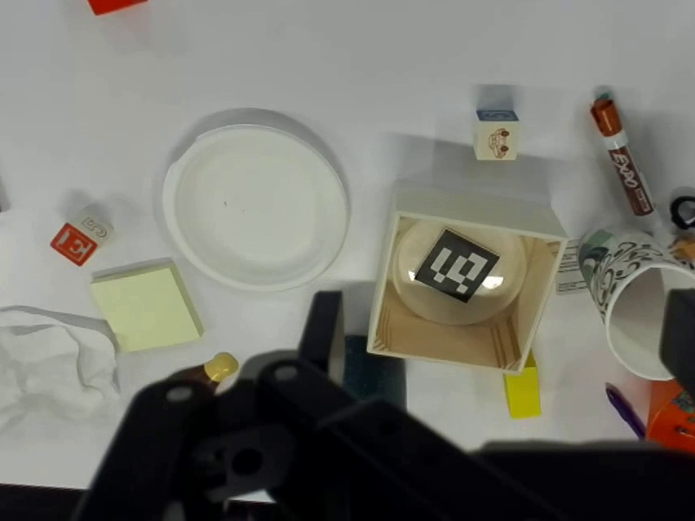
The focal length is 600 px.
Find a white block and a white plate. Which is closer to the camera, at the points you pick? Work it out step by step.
White block: pixel (496, 139), depth ~ 44.6 cm
White plate: pixel (255, 207), depth ~ 50.5 cm
Compare the depths: 44.6 < 50.5
Closer to the camera: white block
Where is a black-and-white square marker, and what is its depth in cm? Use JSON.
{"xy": [458, 265], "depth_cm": 52.4}
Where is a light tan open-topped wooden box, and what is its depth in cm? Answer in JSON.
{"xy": [480, 207], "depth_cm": 47.0}
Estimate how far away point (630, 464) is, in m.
0.09
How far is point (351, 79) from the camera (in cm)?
45.8
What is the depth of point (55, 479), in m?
0.66
